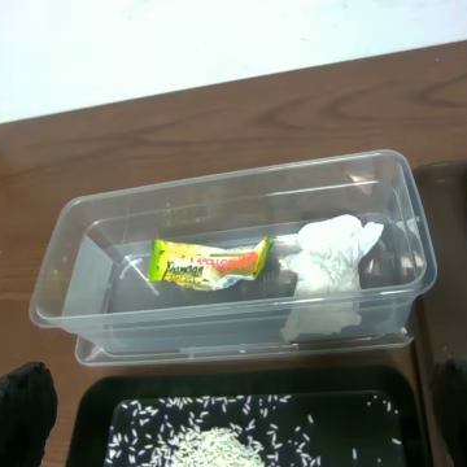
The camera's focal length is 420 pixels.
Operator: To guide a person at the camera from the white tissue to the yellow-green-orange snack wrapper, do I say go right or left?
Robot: left
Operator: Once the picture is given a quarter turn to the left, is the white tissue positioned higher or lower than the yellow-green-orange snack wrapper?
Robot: higher
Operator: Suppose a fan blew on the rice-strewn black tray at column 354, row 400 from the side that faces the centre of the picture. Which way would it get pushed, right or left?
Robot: right
